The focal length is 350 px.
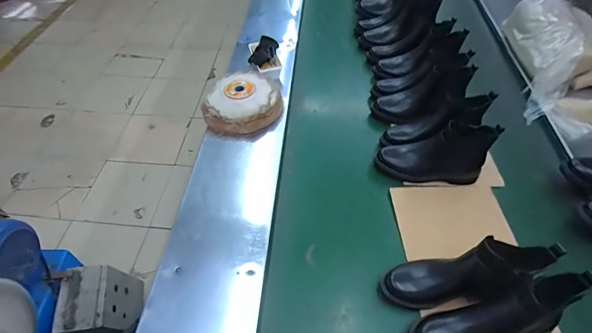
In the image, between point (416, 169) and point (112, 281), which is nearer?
point (416, 169)

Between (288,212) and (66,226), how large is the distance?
1.31 meters

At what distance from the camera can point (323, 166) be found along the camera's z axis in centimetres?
98.2

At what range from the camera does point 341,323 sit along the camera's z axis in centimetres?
68.4

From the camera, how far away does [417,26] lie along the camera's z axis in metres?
1.13

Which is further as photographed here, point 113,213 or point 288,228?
point 113,213

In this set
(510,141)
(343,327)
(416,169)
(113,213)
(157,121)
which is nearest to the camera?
(343,327)

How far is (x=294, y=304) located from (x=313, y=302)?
40 mm

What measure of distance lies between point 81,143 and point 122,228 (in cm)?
68.9

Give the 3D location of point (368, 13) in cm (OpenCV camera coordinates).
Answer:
(28.3, -60.6, 140.5)

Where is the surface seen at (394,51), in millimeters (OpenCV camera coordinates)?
(323, -381, 1180)

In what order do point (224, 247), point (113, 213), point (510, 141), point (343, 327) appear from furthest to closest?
point (113, 213) > point (510, 141) > point (224, 247) > point (343, 327)

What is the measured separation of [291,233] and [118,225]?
3.897 ft

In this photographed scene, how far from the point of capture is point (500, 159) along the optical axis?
1.05m

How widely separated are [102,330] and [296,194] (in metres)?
0.78

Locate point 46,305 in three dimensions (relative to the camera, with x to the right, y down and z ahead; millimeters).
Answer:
(-799, 446, 1037)

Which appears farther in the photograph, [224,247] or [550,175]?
[550,175]

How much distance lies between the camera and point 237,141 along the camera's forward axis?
0.98 meters

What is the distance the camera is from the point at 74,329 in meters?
0.99

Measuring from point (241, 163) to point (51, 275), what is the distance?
2.495 feet

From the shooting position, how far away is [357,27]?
4.364ft

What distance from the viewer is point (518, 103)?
1.06 meters

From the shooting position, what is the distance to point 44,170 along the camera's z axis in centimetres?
178.7
